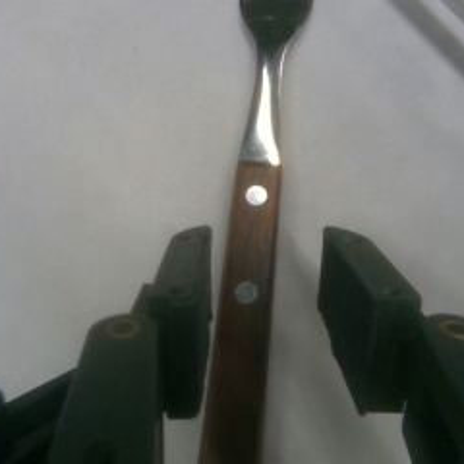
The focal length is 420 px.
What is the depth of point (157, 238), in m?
0.13
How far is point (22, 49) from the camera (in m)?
0.14
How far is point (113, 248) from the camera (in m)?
0.13
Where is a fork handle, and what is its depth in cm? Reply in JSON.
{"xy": [236, 391], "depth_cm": 9.0}
